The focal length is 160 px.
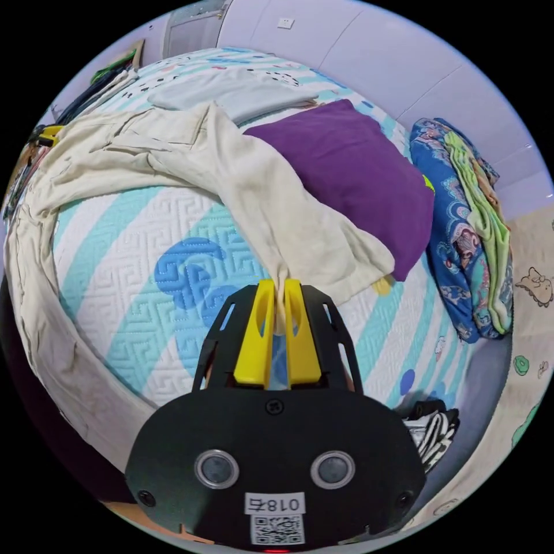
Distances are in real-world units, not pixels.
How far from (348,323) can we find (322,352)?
146 mm

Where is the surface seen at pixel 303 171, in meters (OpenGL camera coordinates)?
(0.030, 0.122, -0.154)

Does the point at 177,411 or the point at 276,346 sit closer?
the point at 177,411

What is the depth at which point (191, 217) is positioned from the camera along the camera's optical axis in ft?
0.508

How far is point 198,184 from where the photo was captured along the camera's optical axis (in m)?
0.149

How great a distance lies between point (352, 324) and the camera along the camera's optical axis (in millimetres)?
192

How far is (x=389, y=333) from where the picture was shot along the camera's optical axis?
0.682 feet

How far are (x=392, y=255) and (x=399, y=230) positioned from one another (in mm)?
35

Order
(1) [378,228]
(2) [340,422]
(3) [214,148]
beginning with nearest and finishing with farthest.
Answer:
(2) [340,422] < (3) [214,148] < (1) [378,228]

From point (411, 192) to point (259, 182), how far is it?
222 mm

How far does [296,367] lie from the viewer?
0.208 feet

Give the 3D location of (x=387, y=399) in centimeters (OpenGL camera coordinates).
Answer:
(19.2, -20.4, -19.7)

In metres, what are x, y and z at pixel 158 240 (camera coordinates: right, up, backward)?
(-0.125, 0.043, -0.142)

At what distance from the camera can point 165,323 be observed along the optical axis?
134 millimetres

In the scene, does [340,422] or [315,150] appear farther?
[315,150]

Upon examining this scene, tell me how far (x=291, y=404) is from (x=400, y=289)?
27.1 centimetres

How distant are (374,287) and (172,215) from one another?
0.273 m

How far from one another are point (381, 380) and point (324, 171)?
302mm

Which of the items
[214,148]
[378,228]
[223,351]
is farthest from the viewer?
[378,228]

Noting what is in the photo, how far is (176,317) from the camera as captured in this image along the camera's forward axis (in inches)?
5.43

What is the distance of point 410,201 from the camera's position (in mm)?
167

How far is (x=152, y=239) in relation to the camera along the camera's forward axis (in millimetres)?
140

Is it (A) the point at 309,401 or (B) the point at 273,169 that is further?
(B) the point at 273,169
